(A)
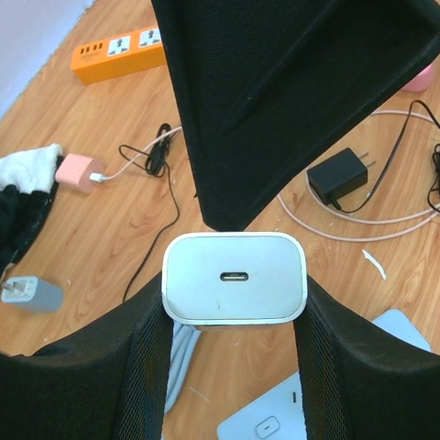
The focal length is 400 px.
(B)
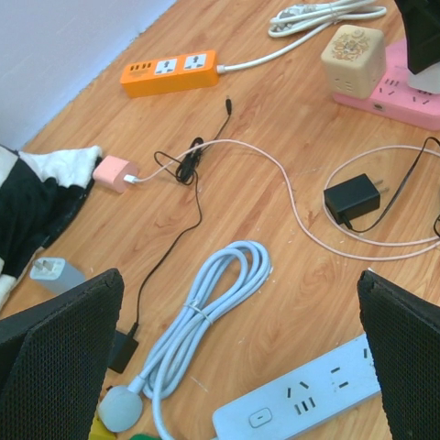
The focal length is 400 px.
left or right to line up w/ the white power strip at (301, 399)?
To grasp the white power strip at (301, 399), the jaws have to slide right.

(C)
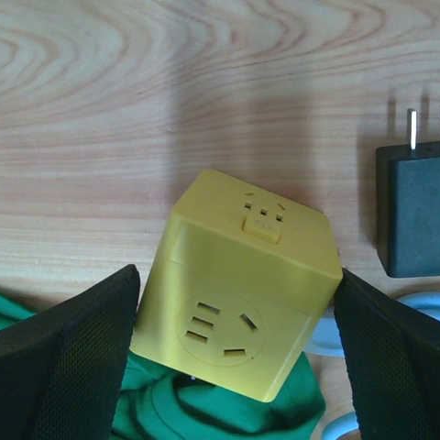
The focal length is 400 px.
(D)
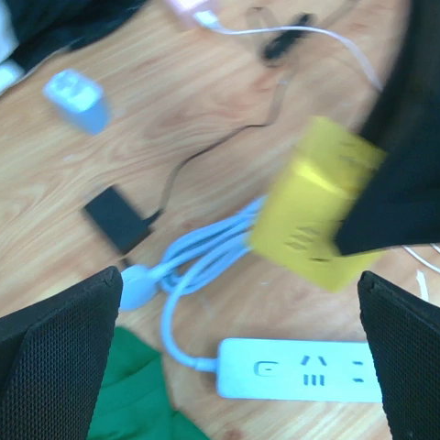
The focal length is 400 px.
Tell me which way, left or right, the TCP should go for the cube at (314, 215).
The cube at (314, 215) lies to the gripper's right.

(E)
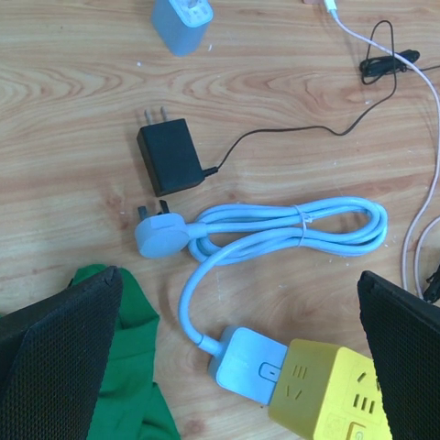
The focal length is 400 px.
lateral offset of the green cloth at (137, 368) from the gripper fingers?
The sideways correction needed to align the end effector with the green cloth at (137, 368) is 7 cm to the left.

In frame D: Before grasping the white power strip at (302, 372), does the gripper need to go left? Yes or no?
No

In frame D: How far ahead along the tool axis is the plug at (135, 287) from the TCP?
Depth-wise, along the approach, the plug at (135, 287) lies in front of the fingers by 8 cm.

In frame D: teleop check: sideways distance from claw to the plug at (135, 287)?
With respect to the gripper tips, the lateral displacement of the plug at (135, 287) is 8 cm to the left.

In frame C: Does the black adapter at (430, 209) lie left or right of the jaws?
To bring the tool in line with the black adapter at (430, 209), nudge it right.

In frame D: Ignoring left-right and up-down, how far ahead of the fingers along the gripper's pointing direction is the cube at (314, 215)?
For the fingertips to be even with the cube at (314, 215), the arm must advance 4 cm.

